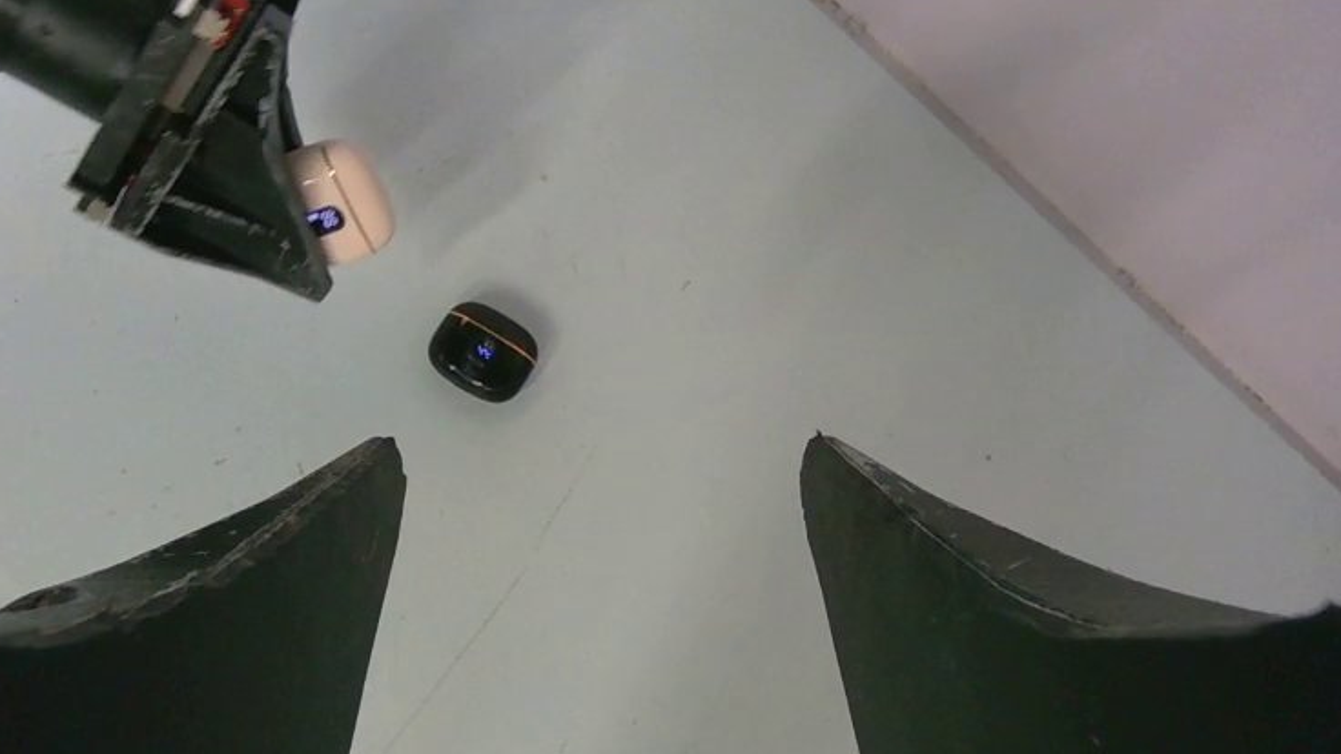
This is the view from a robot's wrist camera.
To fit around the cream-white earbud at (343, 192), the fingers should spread 1.2 inches.
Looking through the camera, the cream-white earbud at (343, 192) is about 12.8 inches away.
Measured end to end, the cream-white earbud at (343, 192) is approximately 2.0 inches.
